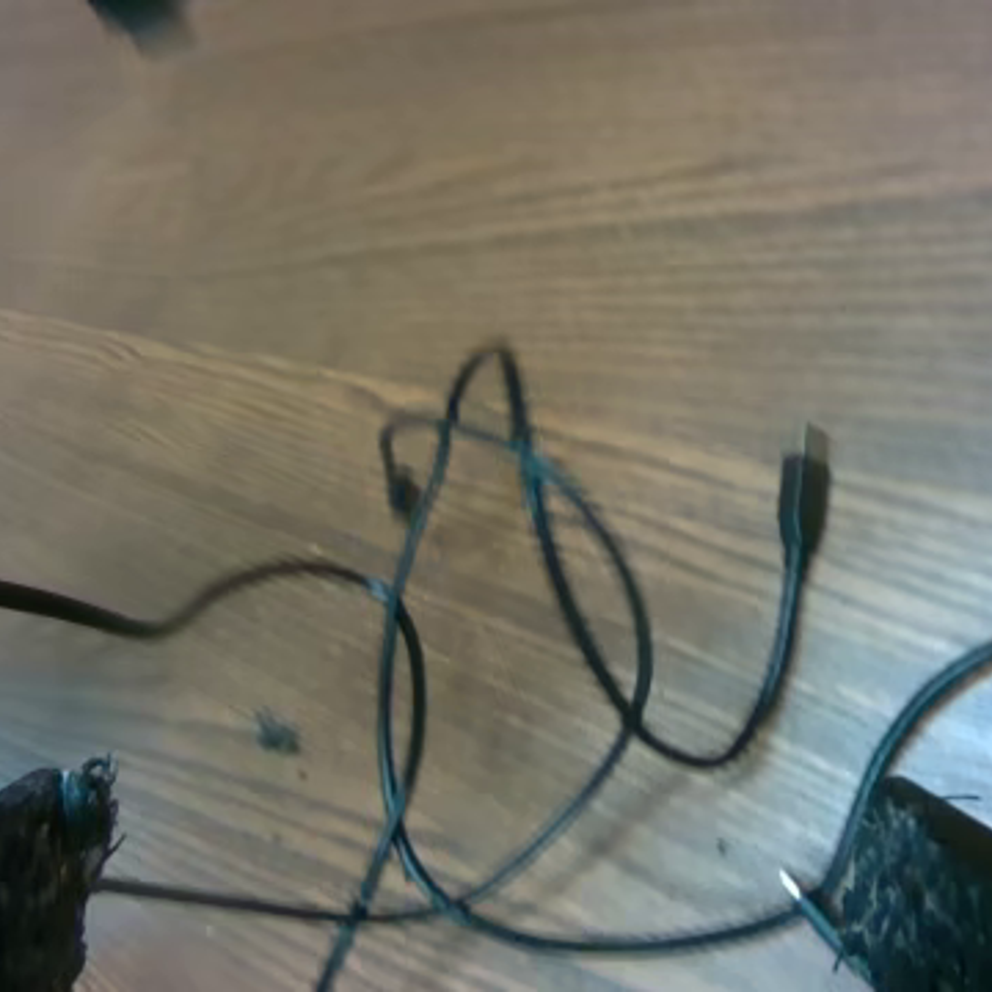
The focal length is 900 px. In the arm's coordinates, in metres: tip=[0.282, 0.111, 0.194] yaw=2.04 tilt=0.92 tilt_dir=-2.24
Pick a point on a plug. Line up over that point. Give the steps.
Plug: pixel (803, 511)
Where the gripper would land: (819, 840)
Error right in the picture ≈ 0.008 m
Error up in the picture ≈ 0.101 m
Picture right, in the arm's axes = (cos(yaw), sin(yaw)) = (cos(2.04), sin(2.04)) = (-0.452, 0.892)
Picture up, in the arm's axes = (-sin(yaw), cos(yaw)) = (-0.892, -0.452)
Move = error right × picture right + error up × picture up = 0.008 × (-0.452, 0.892) + 0.101 × (-0.892, -0.452) = (-0.094, -0.039) m
Goal = tip + move = (0.282, 0.111) + (-0.094, -0.039) = (0.188, 0.072) m
Distance to move = √((-0.094)² + (-0.039)²) = 0.102 m
Lined up already (within 0.02 m)? 0.102 ≥ 0.02, so no
